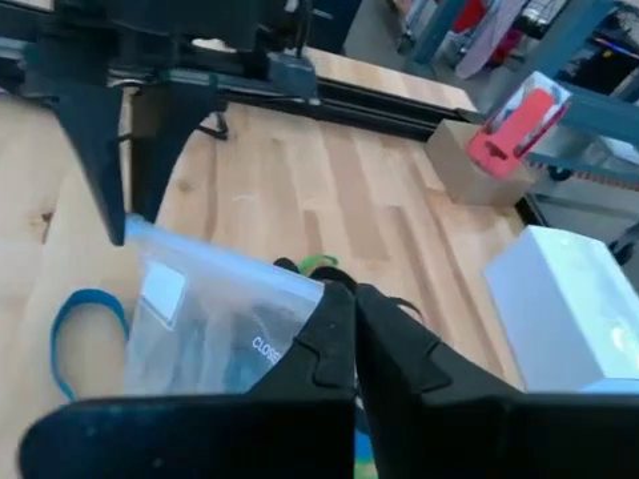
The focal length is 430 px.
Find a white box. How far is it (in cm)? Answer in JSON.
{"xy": [589, 343], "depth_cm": 34.5}
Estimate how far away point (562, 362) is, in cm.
36.4
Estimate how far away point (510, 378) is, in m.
0.40
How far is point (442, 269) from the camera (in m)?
0.46
